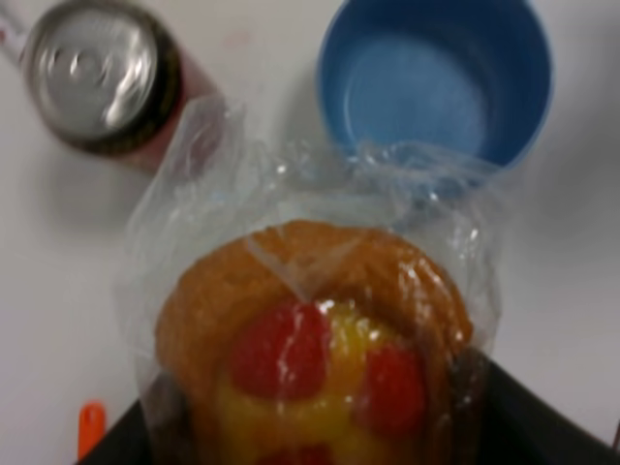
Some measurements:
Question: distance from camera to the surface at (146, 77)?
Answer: 25.2 cm

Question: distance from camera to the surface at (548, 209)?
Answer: 34.7 cm

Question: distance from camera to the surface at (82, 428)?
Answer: 35.5 cm

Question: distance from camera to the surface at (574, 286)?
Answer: 34.4 cm

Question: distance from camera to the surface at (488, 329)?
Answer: 34.8 cm

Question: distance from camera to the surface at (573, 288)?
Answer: 34.4 cm

